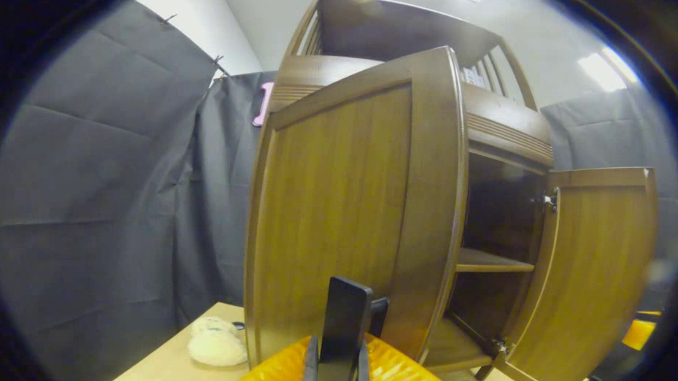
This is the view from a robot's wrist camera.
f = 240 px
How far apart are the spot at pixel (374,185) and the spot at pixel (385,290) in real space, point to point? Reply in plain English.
The 3D distance between the spot at pixel (374,185) and the spot at pixel (385,290) comes to 7.5 cm.
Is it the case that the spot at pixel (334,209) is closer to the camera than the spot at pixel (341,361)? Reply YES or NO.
NO
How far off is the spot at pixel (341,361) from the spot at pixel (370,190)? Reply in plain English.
Between the spot at pixel (370,190) and the spot at pixel (341,361), the distance is 11.7 cm.
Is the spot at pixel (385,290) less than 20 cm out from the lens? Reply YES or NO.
YES
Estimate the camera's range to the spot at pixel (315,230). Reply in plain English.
The spot at pixel (315,230) appears at a camera distance of 16.7 cm.
